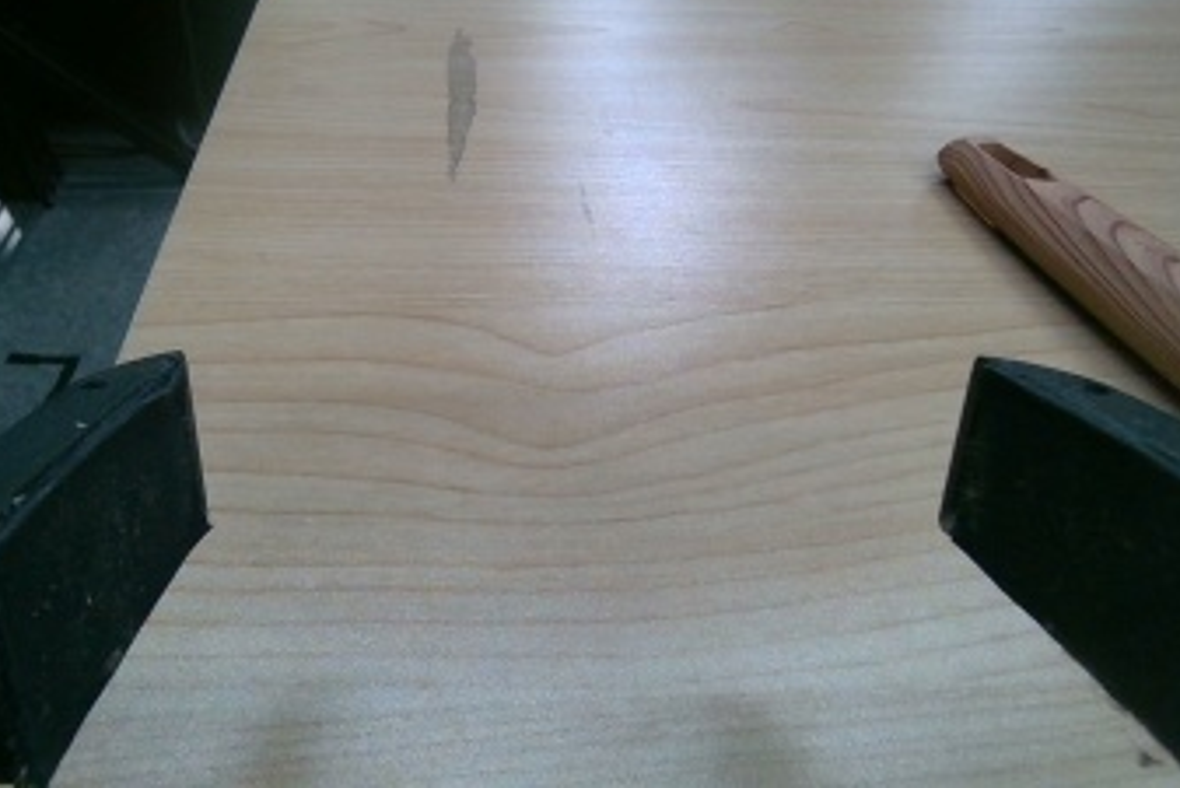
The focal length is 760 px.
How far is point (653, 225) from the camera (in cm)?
19.4
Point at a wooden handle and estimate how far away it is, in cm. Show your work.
Location: (1160, 302)
Edge pixels: (1080, 300), (1142, 228)
Apparent size = √((1142 − 1080)² + (300 − 228)²) = 95 px
Real size ≈ 2.1 cm
Distance from the camera = focal length × real size ÷ apparent size = 760 × 2.1 ÷ 95 = 16.8 cm
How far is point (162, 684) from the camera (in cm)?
11.4
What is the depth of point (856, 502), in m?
0.14
